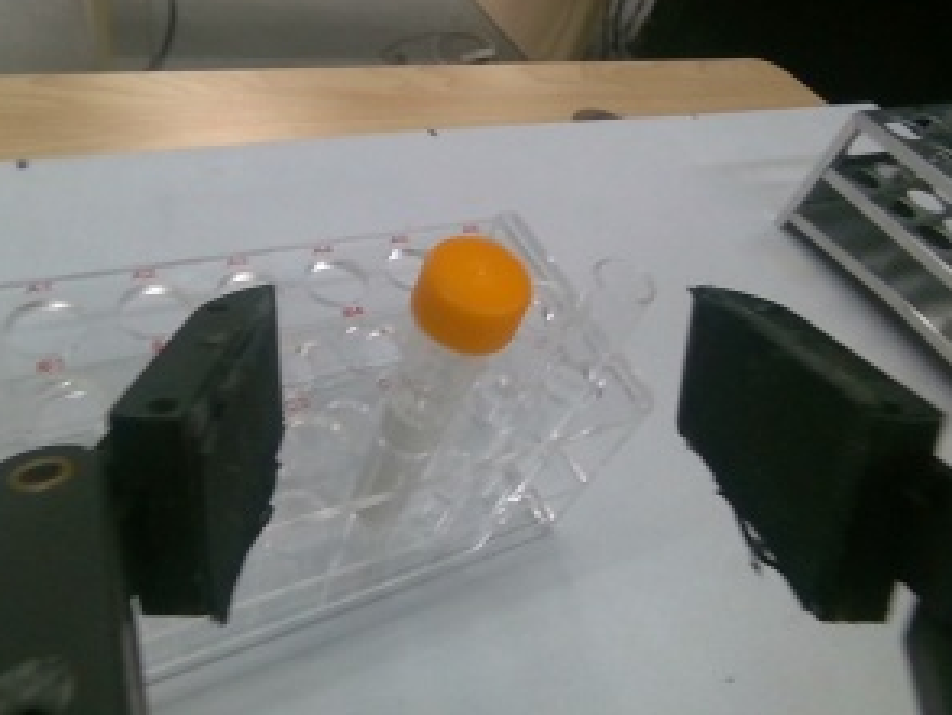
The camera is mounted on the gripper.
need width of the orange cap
0.8 inches.
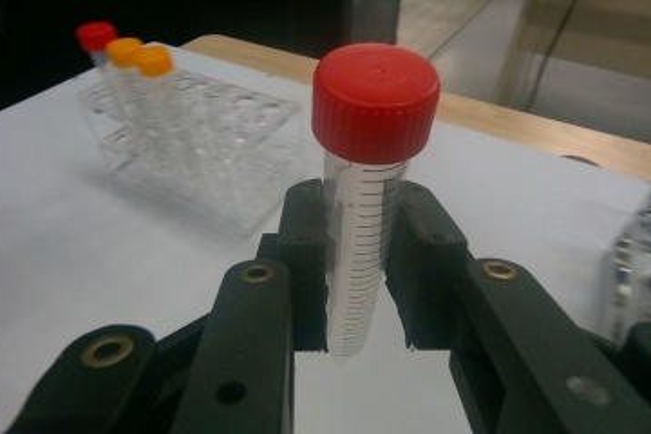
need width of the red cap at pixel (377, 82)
0.8 inches.
